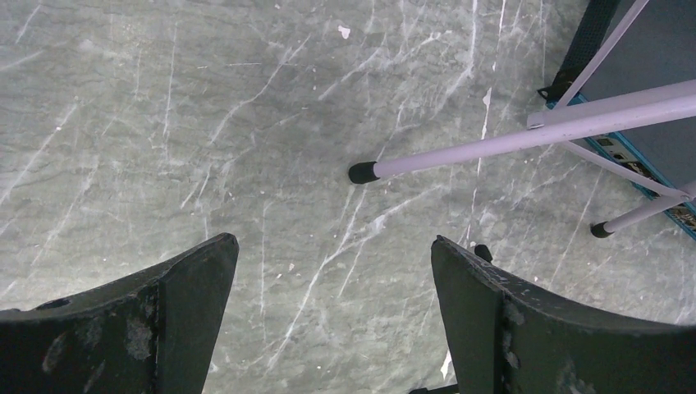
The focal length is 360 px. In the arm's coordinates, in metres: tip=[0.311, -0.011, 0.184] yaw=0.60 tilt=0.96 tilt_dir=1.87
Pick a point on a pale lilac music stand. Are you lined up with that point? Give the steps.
Pale lilac music stand: pixel (656, 106)
Spot straight below the gripper: (264, 219)
Offset right in the image ≈ 0.199 m
Offset up in the image ≈ 0.076 m
Image right, in the arm's axes = (cos(yaw), sin(yaw)) = (cos(0.60), sin(0.60)) = (0.825, 0.565)
Image up, in the arm's axes = (-sin(yaw), cos(yaw)) = (-0.565, 0.825)
Move = offset right · image right + offset up · image up = 0.199 · (0.825, 0.565) + 0.076 · (-0.565, 0.825) = (0.121, 0.175) m
Goal = tip + move = (0.311, -0.011) + (0.121, 0.175) = (0.432, 0.164) m
Length of the move = √(0.121² + 0.175²) = 0.213 m
Lined up (within 0.02 m)? 0.213 ≥ 0.02, so no
